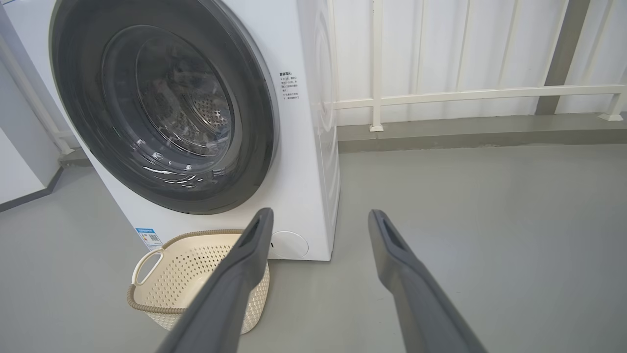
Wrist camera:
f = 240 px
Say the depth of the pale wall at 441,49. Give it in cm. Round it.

109 cm from the camera.

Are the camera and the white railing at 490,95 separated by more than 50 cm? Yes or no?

yes

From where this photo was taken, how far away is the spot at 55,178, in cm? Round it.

About 137 cm from the camera.

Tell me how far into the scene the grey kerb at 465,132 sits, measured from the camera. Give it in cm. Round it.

Around 112 cm.

